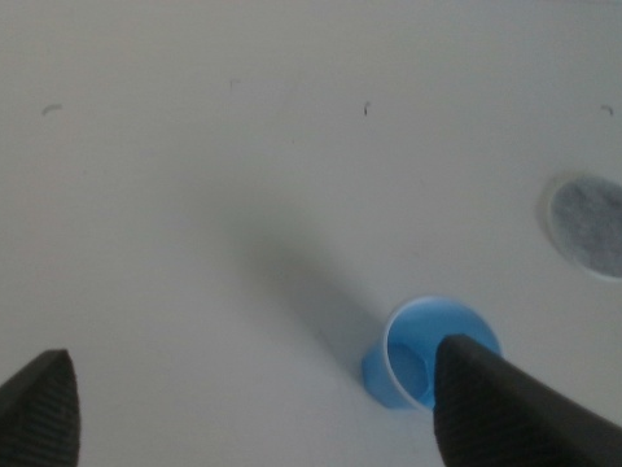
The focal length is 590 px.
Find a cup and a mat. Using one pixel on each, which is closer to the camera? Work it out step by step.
Cup: at (423, 363), depth ≈ 39.5 cm
Mat: at (601, 223), depth ≈ 48.3 cm
Compare the depths: 39.5 < 48.3
Answer: cup
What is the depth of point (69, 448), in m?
0.112
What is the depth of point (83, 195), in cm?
43.5
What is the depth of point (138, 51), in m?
0.502
